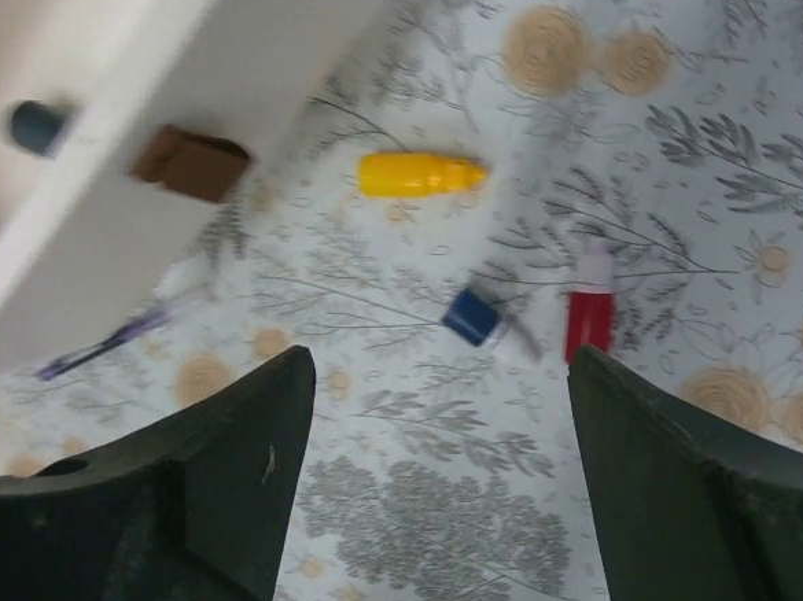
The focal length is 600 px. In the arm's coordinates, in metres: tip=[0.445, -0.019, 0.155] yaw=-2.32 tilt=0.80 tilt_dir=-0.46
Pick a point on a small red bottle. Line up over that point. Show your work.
Small red bottle: at (593, 301)
Where the gripper would land: (528, 286)
Error right in the image: about 0.031 m
Error up in the image: about -0.004 m
Image right, in the arm's axes = (cos(yaw), sin(yaw)) = (cos(-2.32), sin(-2.32)) = (-0.681, -0.732)
Image up, in the arm's axes = (-sin(yaw), cos(yaw)) = (0.732, -0.681)
Move = error right * image right + error up * image up = 0.031 * (-0.681, -0.732) + (-0.004) * (0.732, -0.681) = (-0.024, -0.020) m
Goal = tip + move = (0.445, -0.019) + (-0.024, -0.020) = (0.421, -0.039) m
Length of the move = sqrt((-0.024)^2 + (-0.020)^2) = 0.031 m
Lined up before moving (within 0.02 m)? 0.031 >= 0.02, so no
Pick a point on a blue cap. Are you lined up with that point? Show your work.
Blue cap: at (472, 317)
Where the gripper would land: (528, 286)
Error right in the image: about -0.024 m
Error up in the image: about -0.014 m
Image right, in the arm's axes = (cos(yaw), sin(yaw)) = (cos(-2.32), sin(-2.32)) = (-0.681, -0.732)
Image up, in the arm's axes = (-sin(yaw), cos(yaw)) = (0.732, -0.681)
Move = error right * image right + error up * image up = -0.024 * (-0.681, -0.732) + (-0.014) * (0.732, -0.681) = (0.006, 0.027) m
Goal = tip + move = (0.445, -0.019) + (0.006, 0.027) = (0.451, 0.008) m
Length of the move = sqrt(0.006^2 + 0.027^2) = 0.028 m
Lined up (within 0.02 m)? 0.028 >= 0.02, so no
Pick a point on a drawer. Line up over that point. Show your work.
Drawer: at (19, 243)
Where the gripper would land: (528, 286)
Error right in the image: about -0.129 m
Error up in the image: about 0.027 m
Image right, in the arm's axes = (cos(yaw), sin(yaw)) = (cos(-2.32), sin(-2.32)) = (-0.681, -0.732)
Image up, in the arm's axes = (-sin(yaw), cos(yaw)) = (0.732, -0.681)
Move = error right * image right + error up * image up = -0.129 * (-0.681, -0.732) + 0.027 * (0.732, -0.681) = (0.108, 0.076) m
Goal = tip + move = (0.445, -0.019) + (0.108, 0.076) = (0.553, 0.057) m
Length of the move = sqrt(0.108^2 + 0.076^2) = 0.132 m
Lined up before moving (within 0.02 m)? 0.132 >= 0.02, so no
